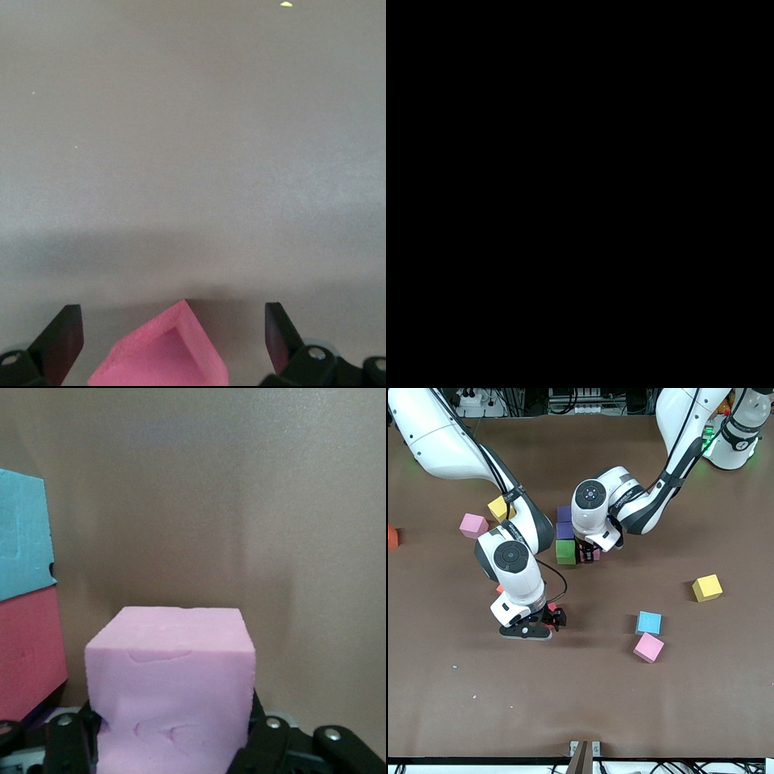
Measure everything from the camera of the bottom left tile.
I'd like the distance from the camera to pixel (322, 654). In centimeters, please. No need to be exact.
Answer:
17 cm.
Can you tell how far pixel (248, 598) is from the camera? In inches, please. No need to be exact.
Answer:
7 in.
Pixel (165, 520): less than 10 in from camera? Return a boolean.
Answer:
True
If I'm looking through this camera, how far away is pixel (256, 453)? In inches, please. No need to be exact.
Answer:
6 in.
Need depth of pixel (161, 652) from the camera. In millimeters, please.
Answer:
109 mm.
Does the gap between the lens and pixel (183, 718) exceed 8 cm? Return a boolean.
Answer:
True
